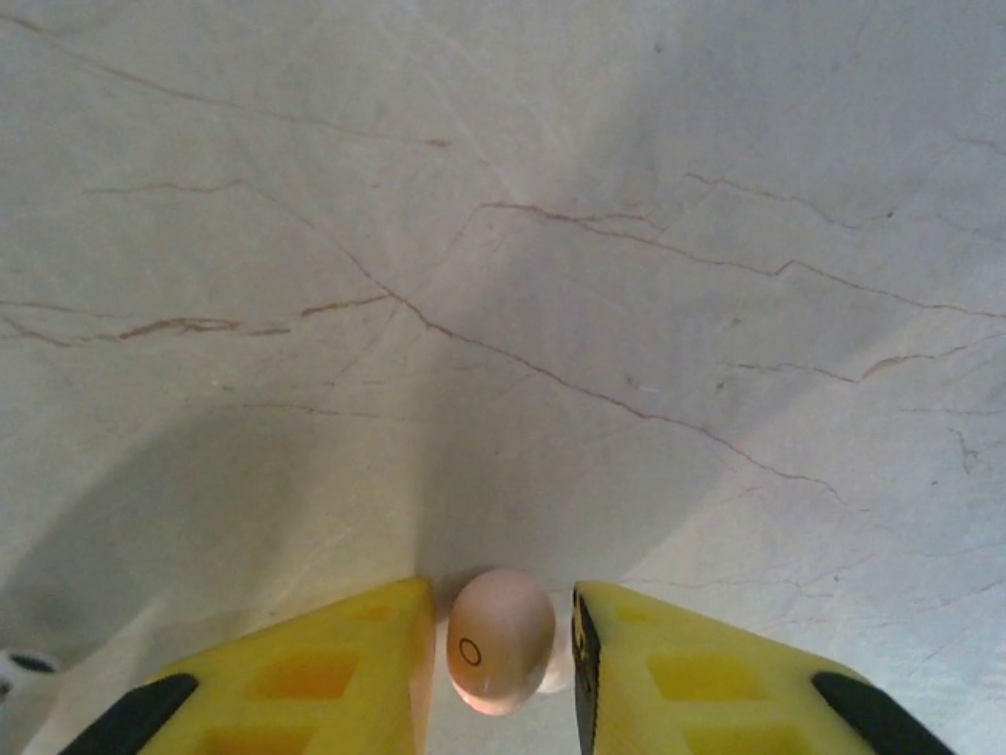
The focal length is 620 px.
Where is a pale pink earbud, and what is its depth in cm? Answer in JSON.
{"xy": [500, 642], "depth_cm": 8.7}
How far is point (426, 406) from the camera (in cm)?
7.9
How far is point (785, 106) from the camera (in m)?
0.08
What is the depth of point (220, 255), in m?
0.06
